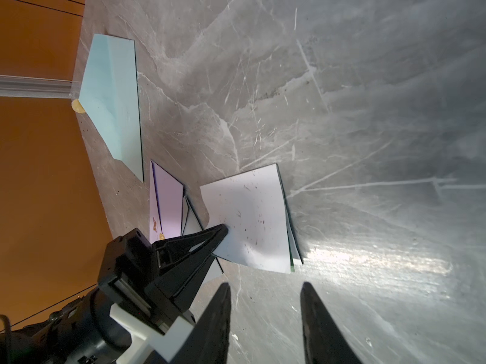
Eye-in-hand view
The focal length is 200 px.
> Would the gripper have to move left or right to meet the white folded paper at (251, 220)?
left
> how far forward must the claw go to be level with the white folded paper
(Unit: centimetres) Just the number.
10.6
